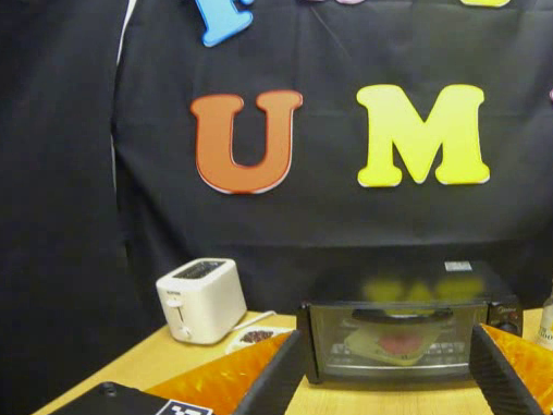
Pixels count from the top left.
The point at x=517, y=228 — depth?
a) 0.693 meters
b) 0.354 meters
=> a
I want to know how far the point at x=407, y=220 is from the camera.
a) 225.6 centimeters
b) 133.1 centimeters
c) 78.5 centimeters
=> c
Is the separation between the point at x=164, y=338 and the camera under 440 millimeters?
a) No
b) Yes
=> a
